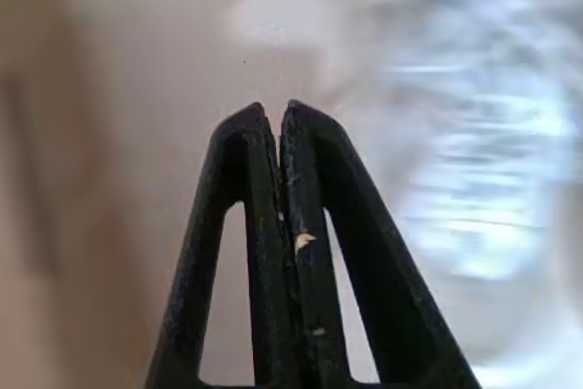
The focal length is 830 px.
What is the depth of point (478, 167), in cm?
42.1
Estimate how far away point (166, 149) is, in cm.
47.8
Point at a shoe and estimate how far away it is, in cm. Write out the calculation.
Pixel: (475, 146)
Endpoints: (380, 79), (570, 83)
Apparent size = √((570 − 380)² + (83 − 79)²) = 190 px
Physical size ≈ 9.3 cm
Distance = focal length × physical size / apparent size = 830 × 9.3 / 190 = 40.6 cm
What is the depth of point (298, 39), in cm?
44.5
